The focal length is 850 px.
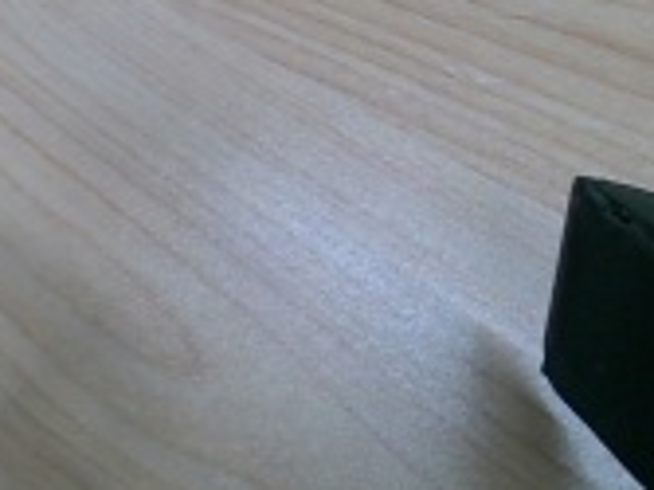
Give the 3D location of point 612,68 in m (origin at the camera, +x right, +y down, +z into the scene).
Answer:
(0.043, -0.027, 0.139)

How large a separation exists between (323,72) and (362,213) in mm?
26

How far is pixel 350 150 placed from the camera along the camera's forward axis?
0.421ft

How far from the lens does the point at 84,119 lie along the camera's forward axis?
127 mm

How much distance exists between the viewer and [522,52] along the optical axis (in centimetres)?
13.9

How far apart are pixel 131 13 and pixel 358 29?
38 mm

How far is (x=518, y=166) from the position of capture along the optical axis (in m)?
0.130

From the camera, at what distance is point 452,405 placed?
113 mm

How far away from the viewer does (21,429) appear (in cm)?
10.5

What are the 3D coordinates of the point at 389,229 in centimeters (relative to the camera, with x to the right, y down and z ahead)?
(0.8, -0.2, 12.3)

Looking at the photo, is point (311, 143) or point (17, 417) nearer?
point (17, 417)

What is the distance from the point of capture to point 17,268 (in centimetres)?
11.5

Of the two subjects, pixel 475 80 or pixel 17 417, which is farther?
pixel 475 80

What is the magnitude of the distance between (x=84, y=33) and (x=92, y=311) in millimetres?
50

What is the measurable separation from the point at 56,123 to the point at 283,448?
0.060 meters

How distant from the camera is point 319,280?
119 mm

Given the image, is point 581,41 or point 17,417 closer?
point 17,417

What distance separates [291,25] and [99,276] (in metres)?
0.053

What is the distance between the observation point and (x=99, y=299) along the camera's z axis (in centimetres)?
11.4

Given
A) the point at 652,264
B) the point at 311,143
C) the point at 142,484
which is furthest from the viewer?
the point at 311,143

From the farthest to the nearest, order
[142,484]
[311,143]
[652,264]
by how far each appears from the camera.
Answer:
1. [311,143]
2. [142,484]
3. [652,264]

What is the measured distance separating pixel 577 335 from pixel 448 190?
37 mm

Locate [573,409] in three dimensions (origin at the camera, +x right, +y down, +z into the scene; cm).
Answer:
(2.9, 2.0, 11.1)
